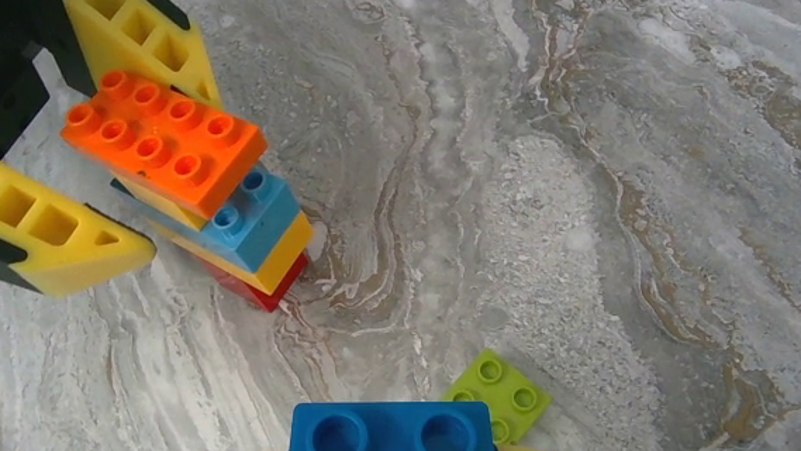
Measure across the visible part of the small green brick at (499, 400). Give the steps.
Actual span ≈ 3.2 cm
Opposite edges: (464, 371), (532, 427)
Span in pixels = sqrt((532 - 464)^2 + (427 - 371)^2) = 88 px
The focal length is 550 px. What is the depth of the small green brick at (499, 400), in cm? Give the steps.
Distance = focal length * actual span / span in pixels = 550 * 3.2 / 88 = 20.0 cm
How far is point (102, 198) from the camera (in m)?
0.304
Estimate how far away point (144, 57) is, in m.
0.181
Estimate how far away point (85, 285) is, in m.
0.183
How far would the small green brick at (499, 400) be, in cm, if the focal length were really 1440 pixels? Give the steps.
Distance = focal length * actual span / span in pixels = 1440 * 3.2 / 88 = 52.4 cm
